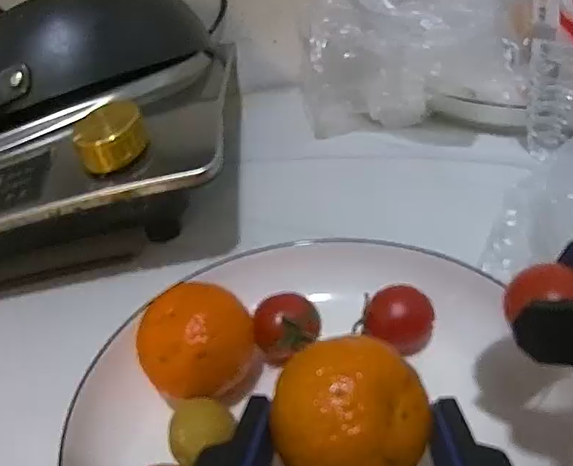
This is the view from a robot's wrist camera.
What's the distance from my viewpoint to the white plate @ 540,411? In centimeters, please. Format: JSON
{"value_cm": 12.4}
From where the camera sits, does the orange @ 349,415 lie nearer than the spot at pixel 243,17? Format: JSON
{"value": true}
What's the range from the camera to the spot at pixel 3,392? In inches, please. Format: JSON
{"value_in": 7.3}
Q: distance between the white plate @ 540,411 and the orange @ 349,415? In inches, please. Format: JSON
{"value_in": 3.2}
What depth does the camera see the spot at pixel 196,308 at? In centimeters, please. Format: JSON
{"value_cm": 14.9}
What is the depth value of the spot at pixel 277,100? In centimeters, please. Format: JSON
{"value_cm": 55.8}
